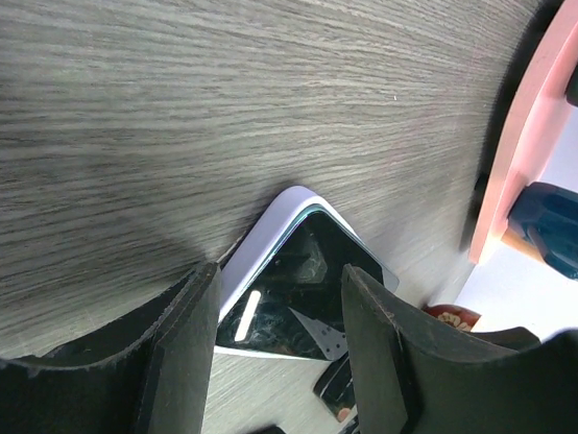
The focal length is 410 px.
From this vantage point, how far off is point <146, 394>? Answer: 7.1 centimeters
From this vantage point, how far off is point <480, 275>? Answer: 80.6 centimeters
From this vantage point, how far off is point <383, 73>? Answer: 17.7 centimeters
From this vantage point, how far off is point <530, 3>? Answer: 27.7 centimeters
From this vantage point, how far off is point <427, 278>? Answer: 46.9 centimeters
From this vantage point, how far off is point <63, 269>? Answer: 10.5 centimeters
